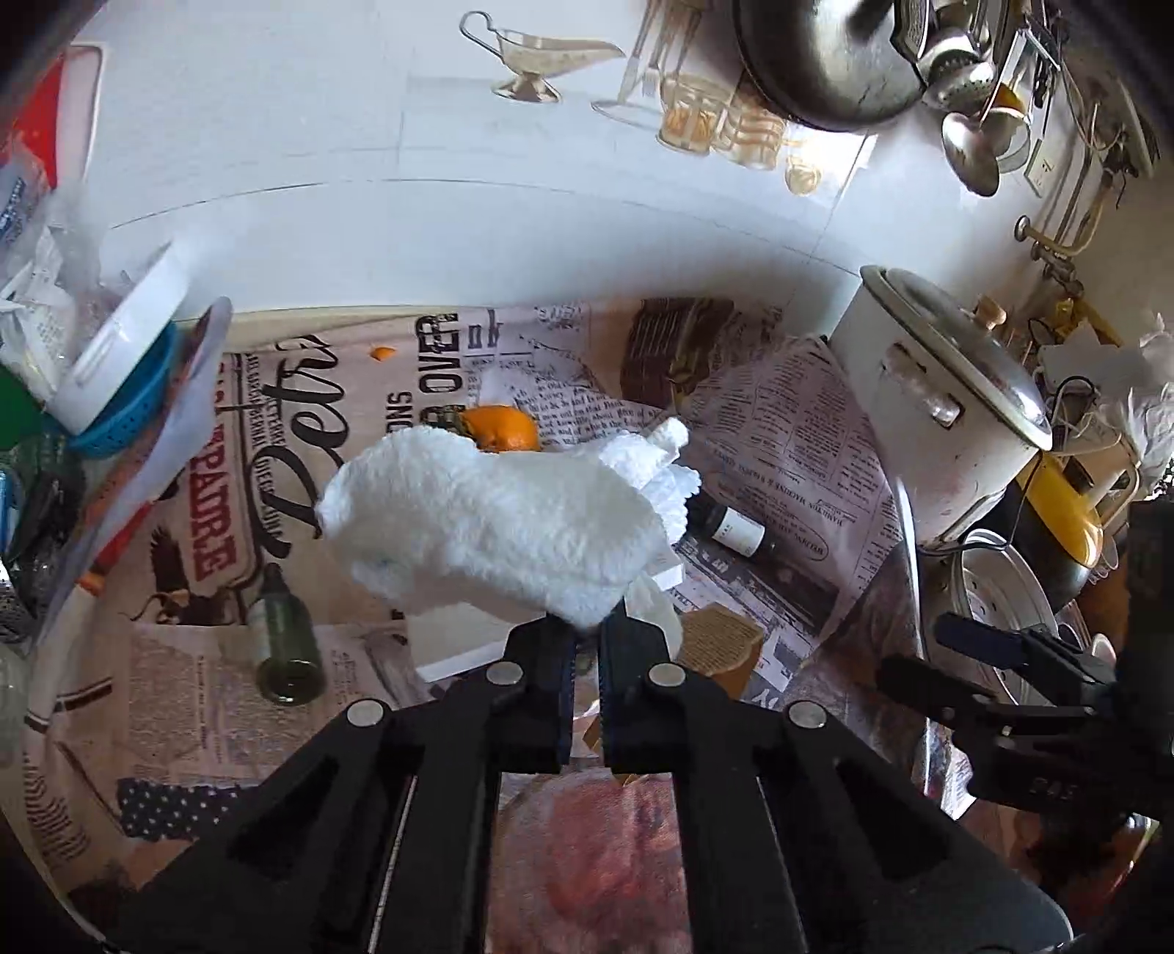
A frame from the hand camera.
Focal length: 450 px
<question>I'd like to know the width of the crumpled white paper towel at (x=500, y=522).
[A] 0.023 metres
[B] 0.039 metres</question>
<answer>B</answer>
<question>Compute the depth of the crumpled white paper towel at (x=500, y=522) in camera coordinates.
[A] 0.096 metres
[B] 0.151 metres</question>
<answer>A</answer>
